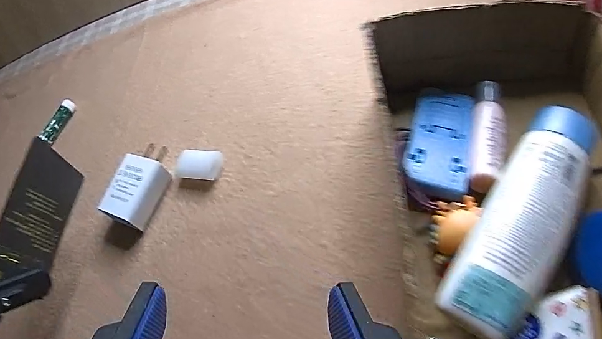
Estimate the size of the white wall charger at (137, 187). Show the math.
Real size: about 4.8 cm
Opposite edges: (119, 220), (153, 159)
Size in the image = sqrt((153 - 119)^2 + (220 - 159)^2) = 70 px
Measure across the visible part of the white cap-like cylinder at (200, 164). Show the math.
Real size: about 3.3 cm
Opposite edges: (176, 163), (222, 166)
Size in the image = sqrt((222 - 176)^2 + (166 - 163)^2) = 46 px
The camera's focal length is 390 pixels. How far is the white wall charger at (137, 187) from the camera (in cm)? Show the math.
Depth = focal length * real size / size in the image = 390 * 4.8 / 70 = 26.7 cm
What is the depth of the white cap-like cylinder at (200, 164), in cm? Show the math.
Depth = focal length * real size / size in the image = 390 * 3.3 / 46 = 28.0 cm
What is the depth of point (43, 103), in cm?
40.2
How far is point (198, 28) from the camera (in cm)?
35.9
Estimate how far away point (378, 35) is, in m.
0.20
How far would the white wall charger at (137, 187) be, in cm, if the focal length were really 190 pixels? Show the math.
Depth = focal length * real size / size in the image = 190 * 4.8 / 70 = 13.0 cm
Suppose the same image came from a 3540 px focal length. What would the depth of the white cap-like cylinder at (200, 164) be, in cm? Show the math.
Depth = focal length * real size / size in the image = 3540 * 3.3 / 46 = 254.0 cm
